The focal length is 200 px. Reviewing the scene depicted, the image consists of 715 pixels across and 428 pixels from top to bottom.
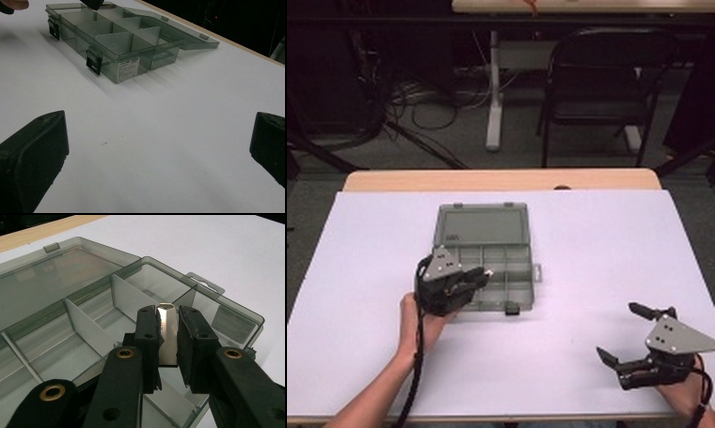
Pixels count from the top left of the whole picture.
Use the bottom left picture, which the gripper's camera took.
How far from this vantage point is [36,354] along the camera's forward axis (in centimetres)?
17.7

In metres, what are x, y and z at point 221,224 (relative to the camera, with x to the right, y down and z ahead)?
(0.149, -0.183, 0.377)

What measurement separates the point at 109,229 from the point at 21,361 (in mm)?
257

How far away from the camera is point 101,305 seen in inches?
8.15

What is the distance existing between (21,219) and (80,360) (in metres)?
1.030

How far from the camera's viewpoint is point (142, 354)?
0.079m

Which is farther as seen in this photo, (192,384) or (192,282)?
(192,282)

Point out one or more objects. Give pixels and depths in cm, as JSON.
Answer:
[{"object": "dividers", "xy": [83, 333], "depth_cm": 17.9}]

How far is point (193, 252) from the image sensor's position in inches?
11.96

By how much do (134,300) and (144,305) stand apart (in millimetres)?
13

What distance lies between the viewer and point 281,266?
0.945ft

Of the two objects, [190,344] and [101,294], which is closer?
[190,344]

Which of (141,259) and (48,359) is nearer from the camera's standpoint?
(48,359)

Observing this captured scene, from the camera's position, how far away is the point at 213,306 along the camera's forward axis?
182 millimetres

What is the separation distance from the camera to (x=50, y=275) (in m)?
0.250

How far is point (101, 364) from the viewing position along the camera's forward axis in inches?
4.63

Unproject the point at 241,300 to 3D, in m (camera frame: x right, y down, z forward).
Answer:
(0.116, -0.024, 0.233)

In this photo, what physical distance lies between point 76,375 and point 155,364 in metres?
0.106
